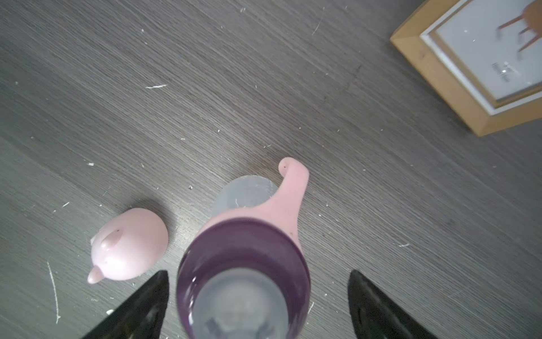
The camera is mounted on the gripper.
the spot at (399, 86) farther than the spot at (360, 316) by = 126 millimeters
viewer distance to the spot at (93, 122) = 219 millimeters
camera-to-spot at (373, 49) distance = 205 millimeters
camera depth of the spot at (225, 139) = 218 millimeters
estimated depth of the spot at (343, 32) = 204 millimeters
